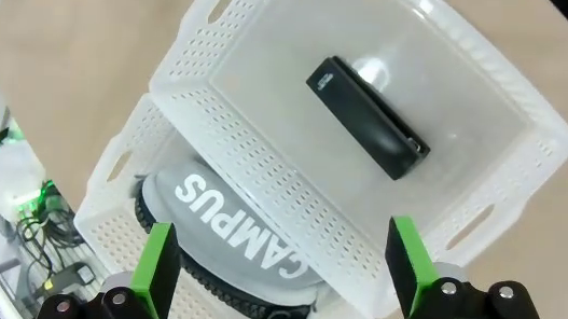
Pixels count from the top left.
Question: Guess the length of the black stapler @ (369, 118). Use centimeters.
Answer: about 10.9 centimeters

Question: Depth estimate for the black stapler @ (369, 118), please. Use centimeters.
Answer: about 29.7 centimeters

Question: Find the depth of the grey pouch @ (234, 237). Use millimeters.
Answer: about 360 millimeters

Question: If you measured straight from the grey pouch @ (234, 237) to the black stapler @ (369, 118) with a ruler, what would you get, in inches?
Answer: about 6.8 inches

